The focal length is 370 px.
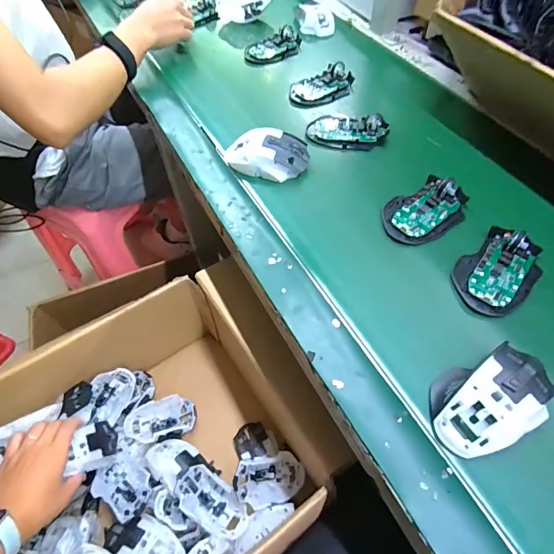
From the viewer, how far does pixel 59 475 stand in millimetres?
480

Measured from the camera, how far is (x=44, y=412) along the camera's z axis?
0.568 metres

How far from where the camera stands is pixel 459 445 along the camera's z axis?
1.032ft

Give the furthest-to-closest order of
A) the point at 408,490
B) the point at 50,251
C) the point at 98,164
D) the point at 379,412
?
the point at 50,251, the point at 98,164, the point at 379,412, the point at 408,490

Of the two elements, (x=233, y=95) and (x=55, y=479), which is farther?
(x=233, y=95)

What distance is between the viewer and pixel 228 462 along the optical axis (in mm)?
624

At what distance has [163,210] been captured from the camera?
3.438 feet

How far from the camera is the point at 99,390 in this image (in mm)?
617

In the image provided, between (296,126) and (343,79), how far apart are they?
5.70 inches

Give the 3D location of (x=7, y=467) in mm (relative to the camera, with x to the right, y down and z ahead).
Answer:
(-337, 238, 468)

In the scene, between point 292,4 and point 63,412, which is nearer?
point 63,412

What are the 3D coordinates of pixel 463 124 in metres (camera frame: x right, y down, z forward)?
(0.289, -0.237, 0.579)

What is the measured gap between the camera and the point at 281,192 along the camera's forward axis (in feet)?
1.655

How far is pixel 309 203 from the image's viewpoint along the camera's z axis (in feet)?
1.626

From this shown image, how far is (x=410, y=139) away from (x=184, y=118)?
0.343 m

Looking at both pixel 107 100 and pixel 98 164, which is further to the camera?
pixel 98 164

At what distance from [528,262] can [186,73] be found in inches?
24.22

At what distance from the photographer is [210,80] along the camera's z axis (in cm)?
65.3

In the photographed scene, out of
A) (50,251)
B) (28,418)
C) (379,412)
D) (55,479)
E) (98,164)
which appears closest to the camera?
(379,412)

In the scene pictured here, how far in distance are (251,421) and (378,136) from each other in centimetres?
51.3

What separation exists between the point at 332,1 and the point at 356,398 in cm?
84.9

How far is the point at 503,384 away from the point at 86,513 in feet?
2.007

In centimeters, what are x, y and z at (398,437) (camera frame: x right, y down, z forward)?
(10.5, 13.9, 32.3)
